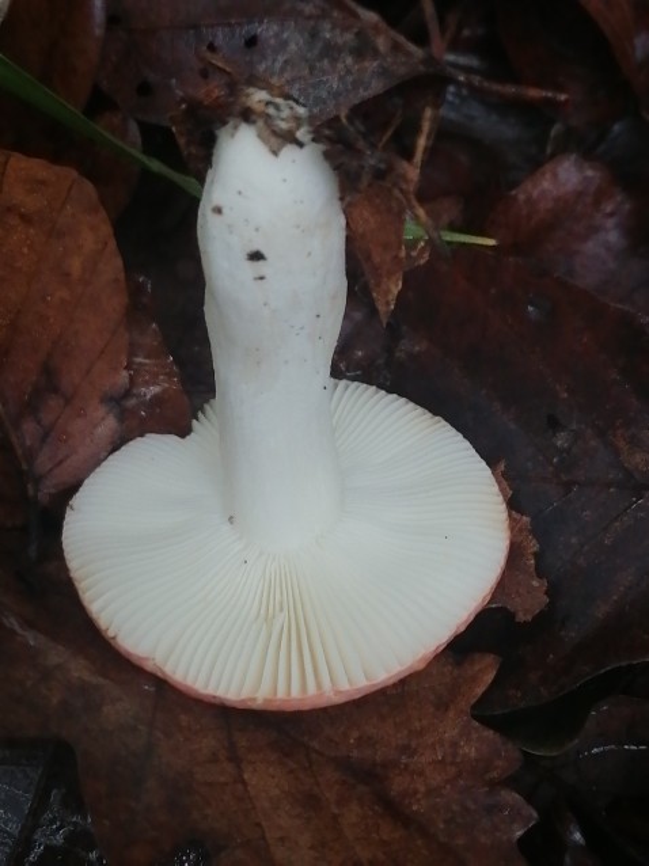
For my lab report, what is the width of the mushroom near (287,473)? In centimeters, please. 4.9 cm
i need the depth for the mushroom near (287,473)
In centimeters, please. 19.8 cm
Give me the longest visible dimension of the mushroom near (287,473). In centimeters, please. 7.3 cm
